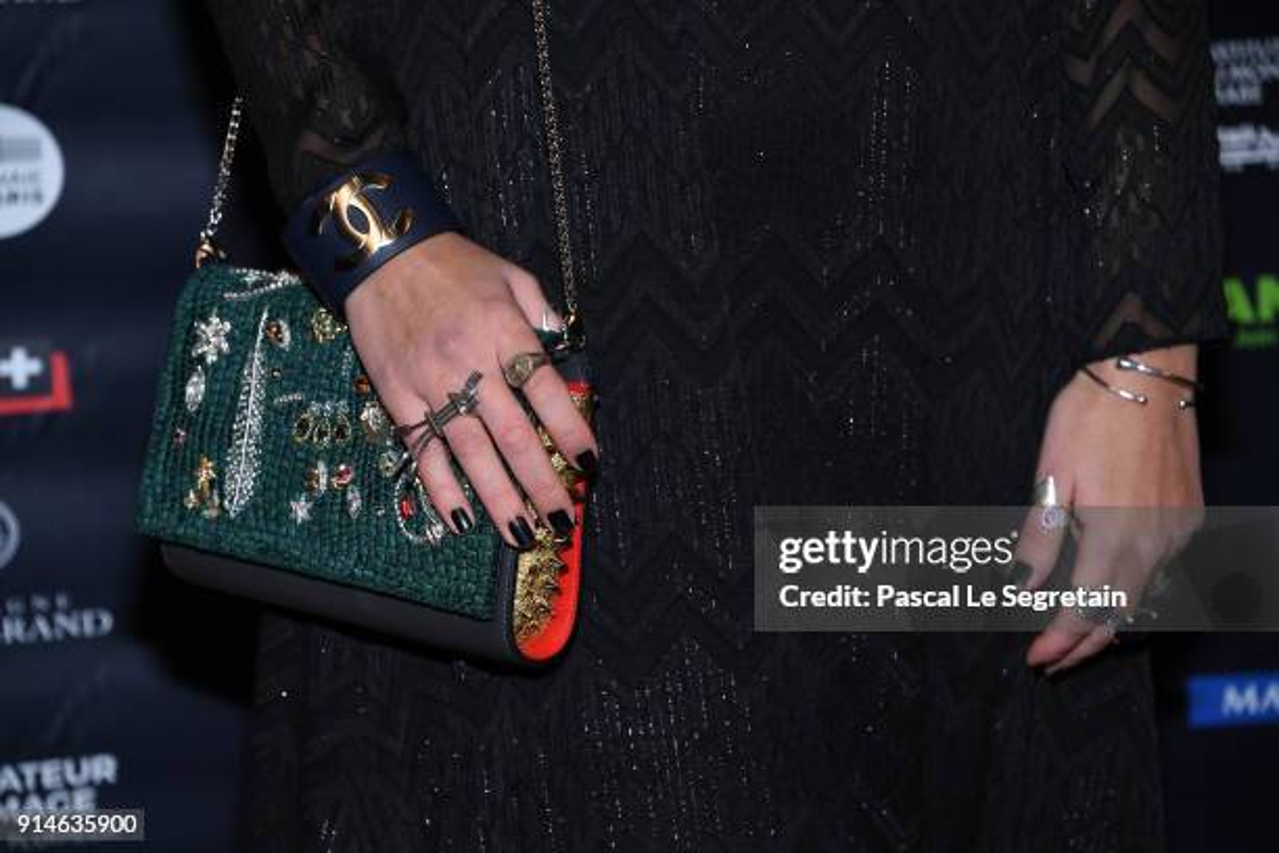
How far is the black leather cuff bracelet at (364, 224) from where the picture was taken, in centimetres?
117.8 centimetres.
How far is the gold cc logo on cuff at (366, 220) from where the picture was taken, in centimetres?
117.8 centimetres.
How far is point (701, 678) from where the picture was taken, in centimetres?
126.2 centimetres.
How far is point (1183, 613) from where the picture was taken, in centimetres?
133.4 centimetres.
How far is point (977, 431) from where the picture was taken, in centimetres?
131.4 centimetres.
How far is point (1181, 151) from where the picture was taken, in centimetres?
130.0 centimetres.
